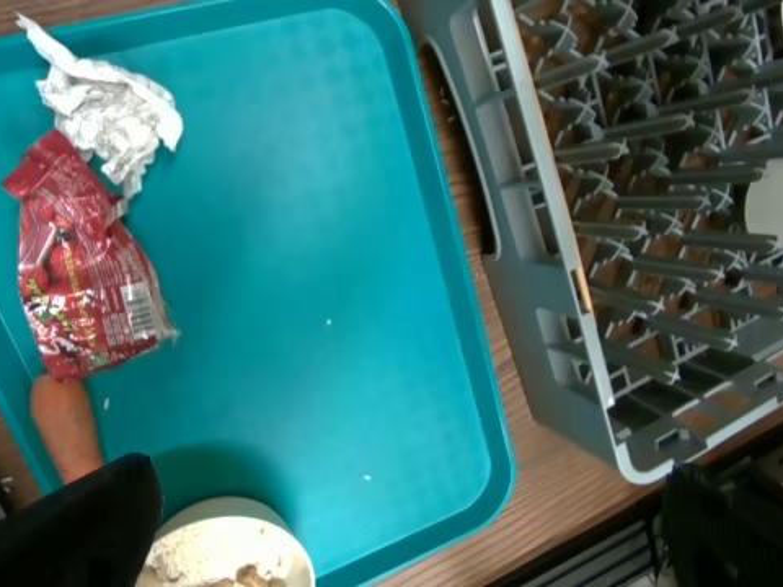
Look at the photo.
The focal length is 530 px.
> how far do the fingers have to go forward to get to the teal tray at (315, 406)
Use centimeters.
23.3 cm
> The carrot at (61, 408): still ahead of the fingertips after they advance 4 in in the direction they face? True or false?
True
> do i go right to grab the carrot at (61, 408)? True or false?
False
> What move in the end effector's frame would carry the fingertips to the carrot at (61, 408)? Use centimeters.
Left: 20.3 cm, then down: 12.0 cm, then forward: 17.2 cm
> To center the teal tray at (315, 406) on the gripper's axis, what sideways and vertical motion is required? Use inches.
Left: 2.7 in, then down: 6.5 in
